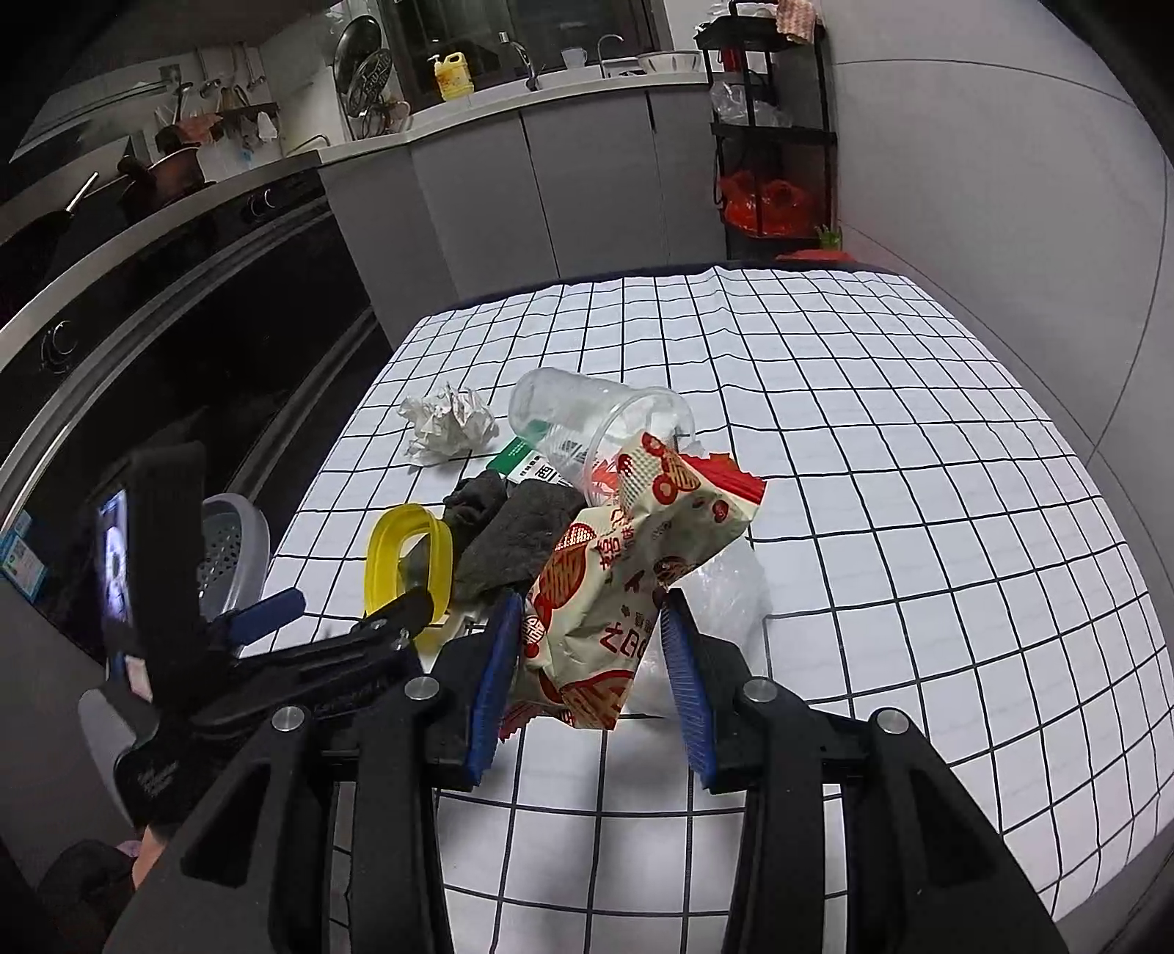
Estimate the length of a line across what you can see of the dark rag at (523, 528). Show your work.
Actual size ~ 7.5 cm
Opposite edges: (477, 599), (554, 484)
Size in the image = sqrt((554 - 477)**2 + (599 - 484)**2) = 138 px
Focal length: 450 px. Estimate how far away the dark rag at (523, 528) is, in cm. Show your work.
Distance from the camera = focal length * actual size / size in the image = 450 * 7.5 / 138 = 24.5 cm
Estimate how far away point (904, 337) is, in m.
0.353
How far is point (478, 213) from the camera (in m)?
1.147
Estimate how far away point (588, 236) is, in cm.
120.9
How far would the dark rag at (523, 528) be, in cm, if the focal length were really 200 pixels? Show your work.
Distance from the camera = focal length * actual size / size in the image = 200 * 7.5 / 138 = 10.9 cm
